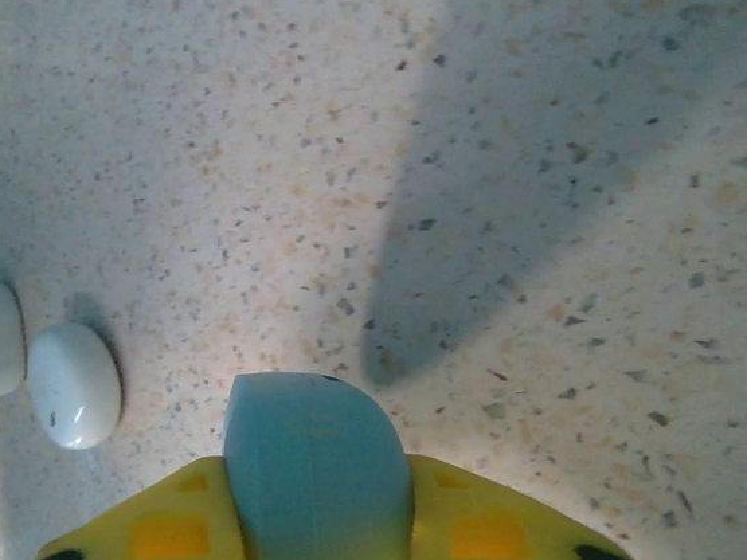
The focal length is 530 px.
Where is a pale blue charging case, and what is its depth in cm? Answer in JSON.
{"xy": [315, 480], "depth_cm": 7.0}
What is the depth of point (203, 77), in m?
0.147
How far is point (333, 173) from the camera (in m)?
0.121
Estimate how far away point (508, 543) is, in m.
0.065
